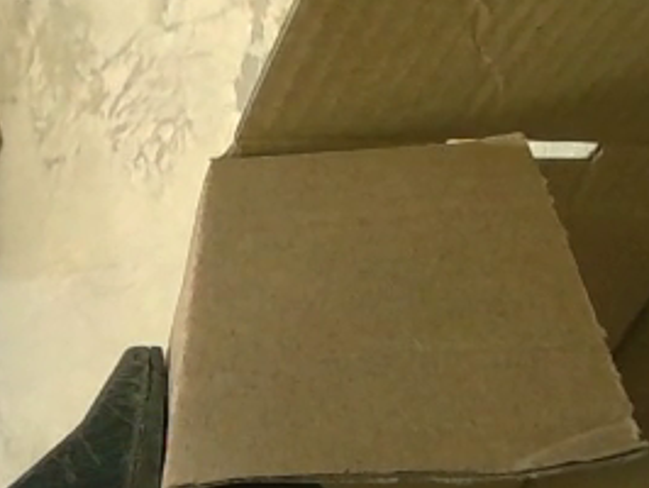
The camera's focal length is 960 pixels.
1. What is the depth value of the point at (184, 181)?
Roughly 0.362 m from the viewpoint.
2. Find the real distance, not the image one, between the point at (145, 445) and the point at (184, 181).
Looks like 0.269 m.
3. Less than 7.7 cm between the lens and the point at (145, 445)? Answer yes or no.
no
